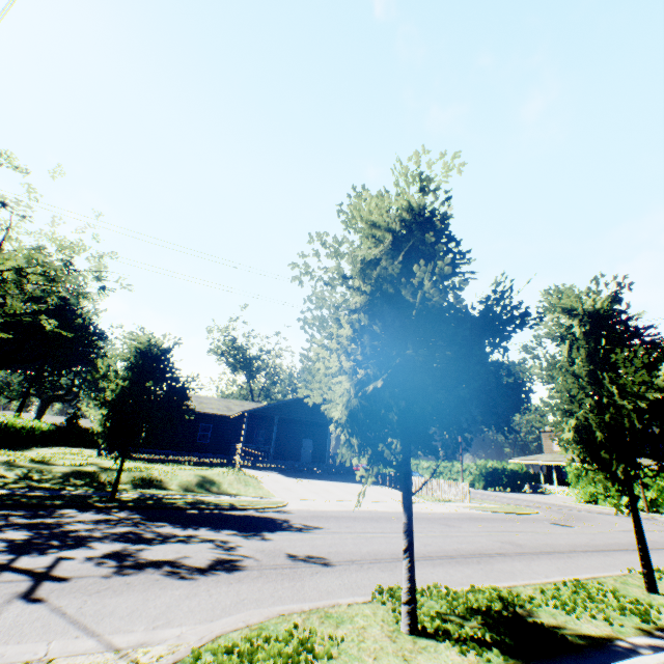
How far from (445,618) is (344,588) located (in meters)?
1.91

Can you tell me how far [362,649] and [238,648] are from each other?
139 cm

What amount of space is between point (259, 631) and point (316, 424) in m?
29.2

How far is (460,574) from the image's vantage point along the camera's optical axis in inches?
283

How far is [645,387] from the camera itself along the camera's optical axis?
302 inches

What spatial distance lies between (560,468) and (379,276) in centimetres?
5162

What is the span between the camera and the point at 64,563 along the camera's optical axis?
19.1 ft

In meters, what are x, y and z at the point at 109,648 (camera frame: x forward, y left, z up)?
(3.55, 2.38, -3.39)

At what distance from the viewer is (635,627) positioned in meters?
4.98

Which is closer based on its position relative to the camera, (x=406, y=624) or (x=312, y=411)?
(x=406, y=624)

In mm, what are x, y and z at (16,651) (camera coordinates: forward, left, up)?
(3393, 3228, -3260)

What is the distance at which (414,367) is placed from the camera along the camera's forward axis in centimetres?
468

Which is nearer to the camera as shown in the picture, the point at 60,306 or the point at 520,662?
the point at 520,662

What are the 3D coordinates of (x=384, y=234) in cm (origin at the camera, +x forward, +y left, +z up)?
(571, -90, 167)

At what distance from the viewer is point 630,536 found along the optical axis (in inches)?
551

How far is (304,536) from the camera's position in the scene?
925 centimetres

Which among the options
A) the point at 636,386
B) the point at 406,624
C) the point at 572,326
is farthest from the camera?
the point at 572,326

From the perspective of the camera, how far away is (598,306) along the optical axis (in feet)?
26.9

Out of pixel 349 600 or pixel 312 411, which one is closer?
pixel 349 600

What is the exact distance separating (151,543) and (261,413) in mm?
20328

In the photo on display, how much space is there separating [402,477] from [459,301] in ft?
8.04

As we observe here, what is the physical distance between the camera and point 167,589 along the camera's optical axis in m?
5.12

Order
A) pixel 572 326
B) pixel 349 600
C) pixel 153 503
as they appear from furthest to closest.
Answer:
pixel 153 503, pixel 572 326, pixel 349 600
